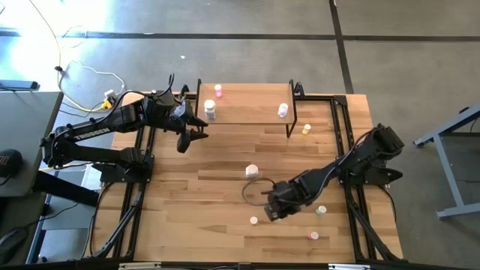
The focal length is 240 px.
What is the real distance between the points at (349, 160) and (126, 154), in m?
0.768
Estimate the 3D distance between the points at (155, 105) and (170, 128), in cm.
10.9
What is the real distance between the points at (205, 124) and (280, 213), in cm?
39.9
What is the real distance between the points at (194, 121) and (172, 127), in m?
0.093
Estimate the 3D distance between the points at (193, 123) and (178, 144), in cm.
11.5
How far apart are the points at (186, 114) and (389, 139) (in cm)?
58.8
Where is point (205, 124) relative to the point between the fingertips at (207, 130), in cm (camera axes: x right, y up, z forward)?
-0.8, 2.4, 0.2
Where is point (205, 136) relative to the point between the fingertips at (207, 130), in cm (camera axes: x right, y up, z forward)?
-0.2, -1.8, -2.3
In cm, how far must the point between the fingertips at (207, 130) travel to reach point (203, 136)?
3.5
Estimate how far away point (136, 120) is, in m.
0.694
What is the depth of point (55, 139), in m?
0.711
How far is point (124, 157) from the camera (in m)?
0.889
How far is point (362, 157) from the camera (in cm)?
64.7
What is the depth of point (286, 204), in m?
0.721
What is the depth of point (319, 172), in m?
0.696
